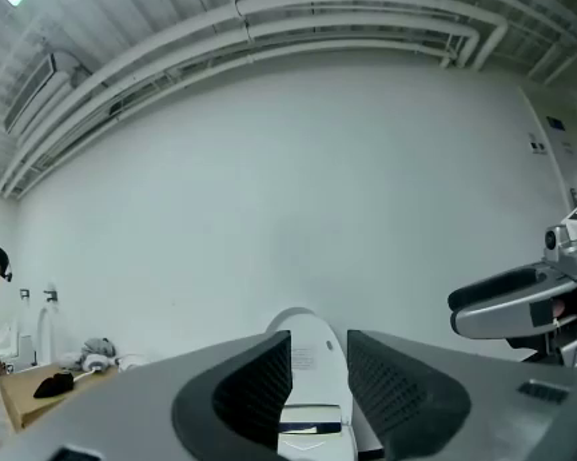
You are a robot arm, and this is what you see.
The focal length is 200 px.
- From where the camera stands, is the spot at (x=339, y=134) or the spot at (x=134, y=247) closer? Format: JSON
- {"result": "spot at (x=339, y=134)"}
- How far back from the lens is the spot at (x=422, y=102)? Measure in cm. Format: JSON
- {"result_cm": 97.2}
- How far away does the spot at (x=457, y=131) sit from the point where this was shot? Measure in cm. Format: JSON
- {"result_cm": 90.0}
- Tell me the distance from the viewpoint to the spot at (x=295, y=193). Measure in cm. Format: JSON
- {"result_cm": 102.8}
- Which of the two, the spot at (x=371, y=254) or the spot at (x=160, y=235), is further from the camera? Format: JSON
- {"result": "spot at (x=160, y=235)"}
